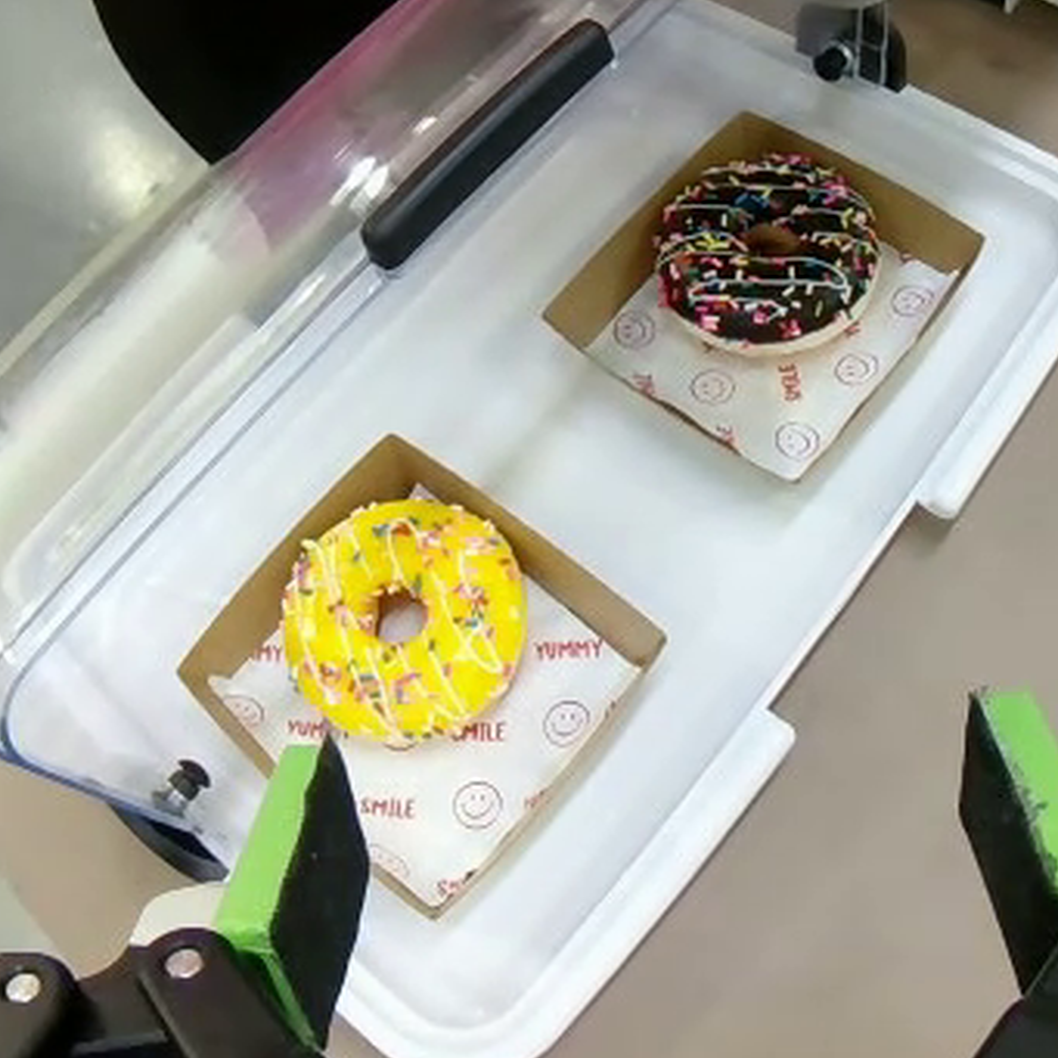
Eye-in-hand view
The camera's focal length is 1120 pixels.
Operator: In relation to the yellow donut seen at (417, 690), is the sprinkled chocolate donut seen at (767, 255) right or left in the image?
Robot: Right.
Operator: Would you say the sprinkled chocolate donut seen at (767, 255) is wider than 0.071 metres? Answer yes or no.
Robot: Yes.
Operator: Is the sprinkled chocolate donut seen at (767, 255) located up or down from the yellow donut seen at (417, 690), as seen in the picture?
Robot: Up.
